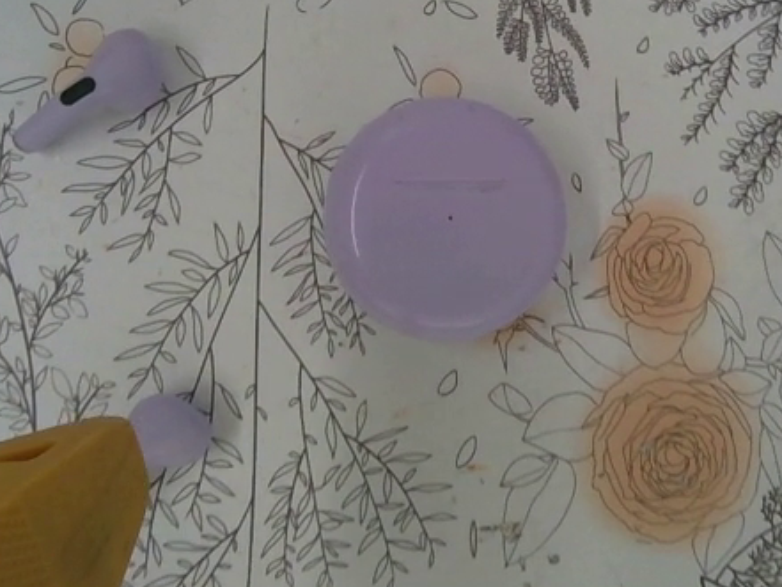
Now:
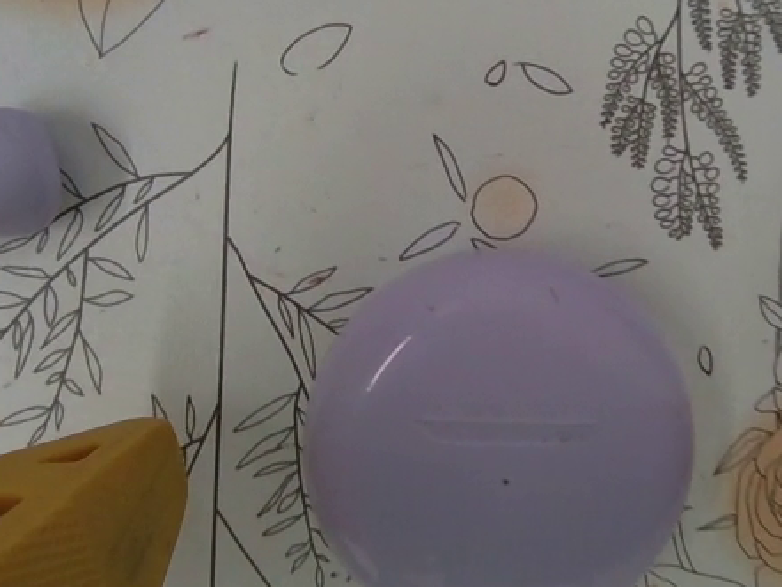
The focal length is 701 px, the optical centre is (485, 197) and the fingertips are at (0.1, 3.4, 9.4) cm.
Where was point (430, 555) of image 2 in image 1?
[404, 269]
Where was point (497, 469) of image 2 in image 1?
[444, 209]
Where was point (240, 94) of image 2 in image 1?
[270, 25]
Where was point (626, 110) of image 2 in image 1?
[511, 27]
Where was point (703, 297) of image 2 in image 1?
[570, 140]
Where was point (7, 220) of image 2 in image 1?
[129, 97]
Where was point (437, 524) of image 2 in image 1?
[410, 254]
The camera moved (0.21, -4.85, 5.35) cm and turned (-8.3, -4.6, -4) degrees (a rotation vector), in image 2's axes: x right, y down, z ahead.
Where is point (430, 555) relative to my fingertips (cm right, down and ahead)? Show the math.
In image 1: (404, 269)
Lens distortion: small
With the camera's turn undone = (404, 269) rotated by (8.3, 4.6, 4) degrees = (460, 163)
Parallax in y = 163 - 555 = -392 px
Pixels from centre = 163 - 197 = -34 px
Depth = (focal length * move down - pixels from centre * move ahead) / parallax = (701 * (-4.85) - (-34) * 5.35) / (-392) = (-3399.85 - (-181.9)) / (-392) = -3217.95 / (-392) = 8.2 cm
Right of the camera = (x - centre x) * depth / focal length = (430 - 485) * 8.2 / 701 = -0.6 cm
Down from the camera = (y - centre y) * depth / focal length = (555 - 197) * 8.2 / 701 = 4.2 cm
From the fingertips = (right, down, depth) - fingertips = (-0.6, 4.2, 8.2) - (0.1, 3.4, 9.4) = (-0.7, 0.8, -1.2) cm
Between the fingers? yes
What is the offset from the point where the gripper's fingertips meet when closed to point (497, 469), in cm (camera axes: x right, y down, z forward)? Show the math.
In image 1: (444, 209)
Lens distortion: small
With the camera's turn undone = (444, 209) rotated by (8.3, 4.6, 4) degrees = (503, 106)
Parallax in y = 106 - 469 = -363 px
Pixels from centre = 106 - 197 = -91 px
Depth = (focal length * move down - pixels from centre * move ahead) / parallax = (701 * (-4.85) - (-91) * 5.35) / (-363) = (-3399.85 - (-486.85)) / (-363) = -2913 / (-363) = 8.0 cm
Right of the camera = (x - centre x) * depth / focal length = (497 - 485) * 8.0 / 701 = 0.1 cm
Down from the camera = (y - centre y) * depth / focal length = (469 - 197) * 8.0 / 701 = 3.1 cm
From the fingertips = (right, down, depth) - fingertips = (0.1, 3.1, 8.0) - (0.1, 3.4, 9.4) = (0.0, -0.3, -1.4) cm
Between the fingers? yes
